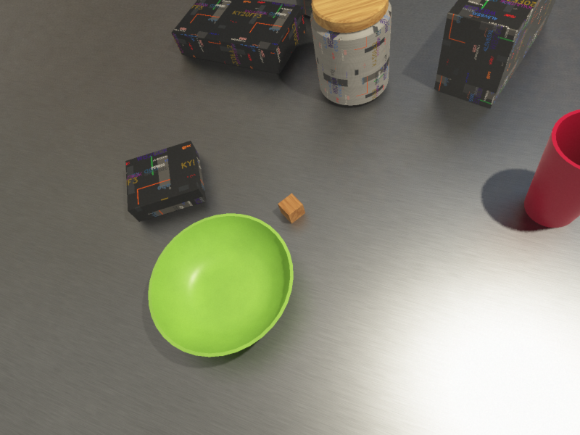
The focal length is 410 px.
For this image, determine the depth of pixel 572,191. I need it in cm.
Approximately 33.7 cm.
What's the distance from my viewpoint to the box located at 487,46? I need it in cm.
Approximately 42.1 cm.
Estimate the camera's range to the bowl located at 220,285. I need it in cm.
Approximately 42.6 cm.
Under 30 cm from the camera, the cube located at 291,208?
No.
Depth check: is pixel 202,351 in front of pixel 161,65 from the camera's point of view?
Yes.
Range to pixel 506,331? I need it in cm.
Approximately 36.1 cm.
